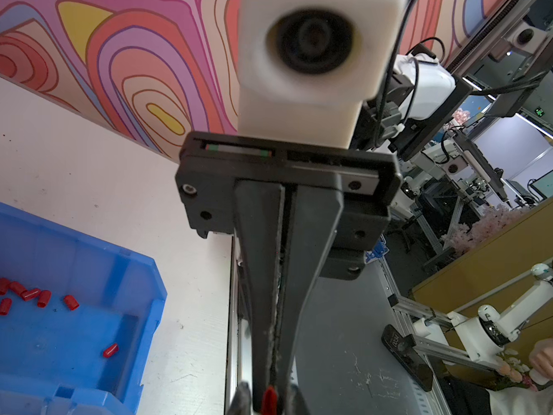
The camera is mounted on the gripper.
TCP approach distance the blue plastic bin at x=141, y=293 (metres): 0.231
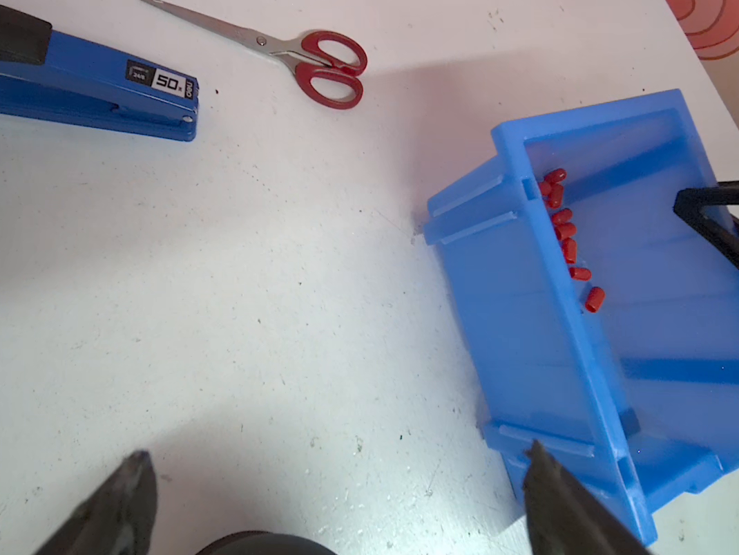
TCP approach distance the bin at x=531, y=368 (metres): 0.146
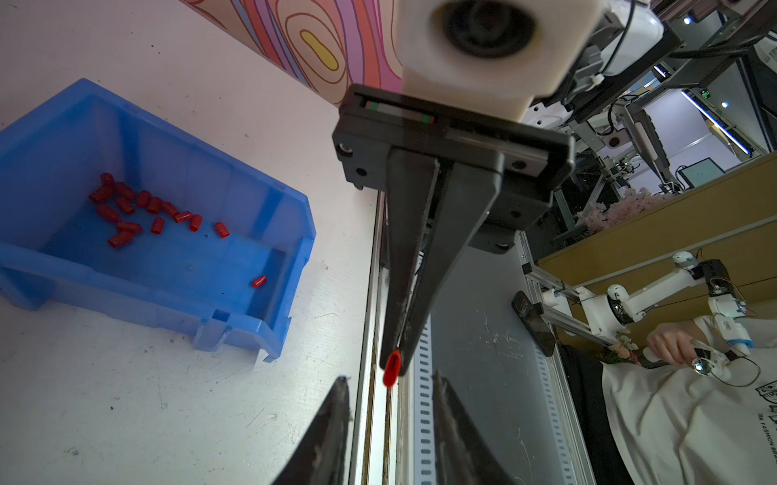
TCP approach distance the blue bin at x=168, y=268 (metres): 0.190
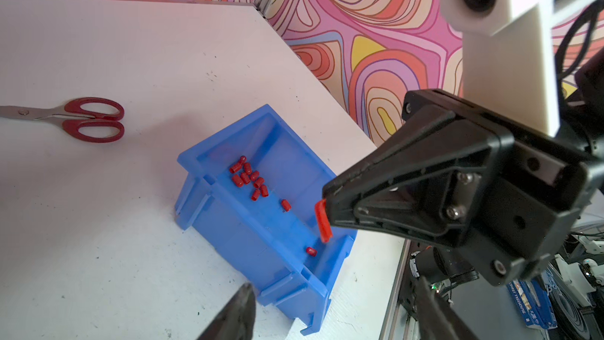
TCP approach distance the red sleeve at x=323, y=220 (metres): 0.035
